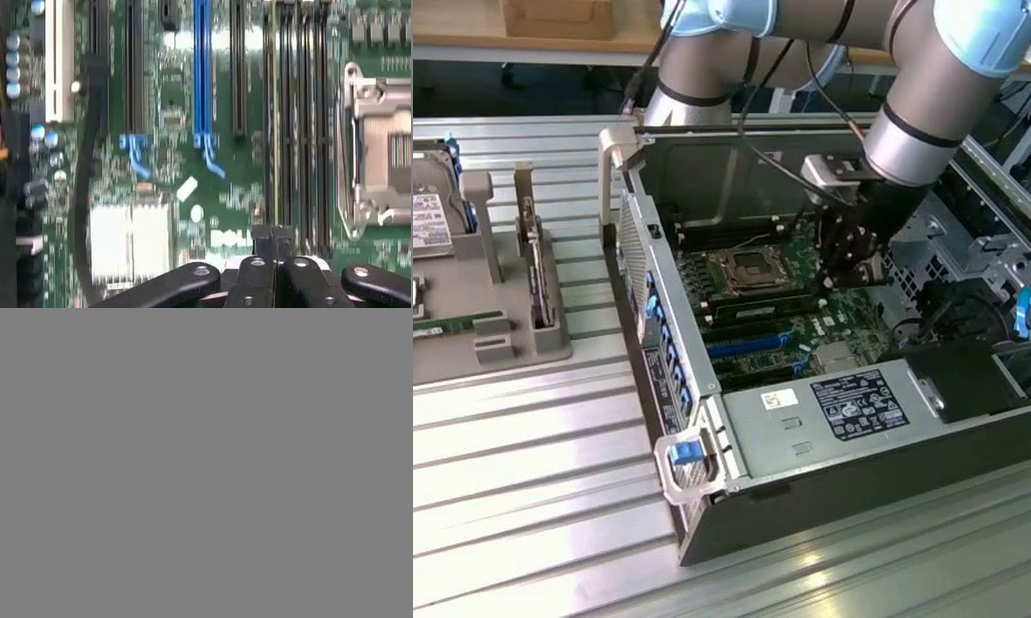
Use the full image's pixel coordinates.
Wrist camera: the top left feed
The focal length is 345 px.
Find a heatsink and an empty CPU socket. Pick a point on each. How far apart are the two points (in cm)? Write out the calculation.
Heatsink: at (131, 238), depth ≈ 19.5 cm
Empty CPU socket: at (404, 152), depth ≈ 20.1 cm
Difference across the image ≈ 16.5 cm
Depth difference = 20.1 - 19.5 = 0.6 cm
Distance = √(difference across the image² + depth difference²) = √(16.5² + 0.6²) = 16.5 cm
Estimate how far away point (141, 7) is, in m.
0.20
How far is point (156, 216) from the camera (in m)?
0.20
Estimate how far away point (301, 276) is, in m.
0.10
